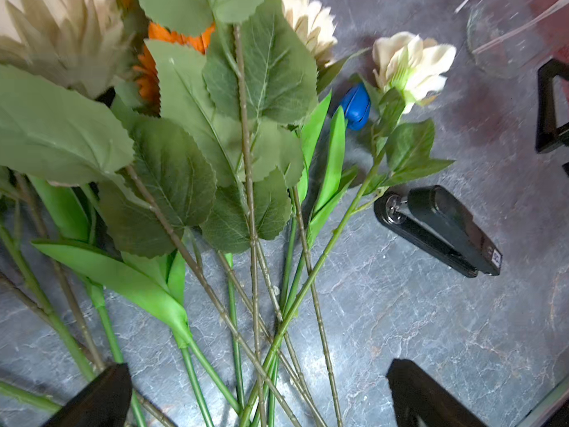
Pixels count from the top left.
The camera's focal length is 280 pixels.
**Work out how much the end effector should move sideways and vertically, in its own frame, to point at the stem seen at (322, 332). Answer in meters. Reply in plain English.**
To center the stem seen at (322, 332) on the tool axis, the gripper moves 0.050 m right and 0.090 m down.

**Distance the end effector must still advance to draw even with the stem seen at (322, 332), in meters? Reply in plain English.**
Moving straight along its axis, the tool tip reaches the level of the stem seen at (322, 332) after 0.098 m.

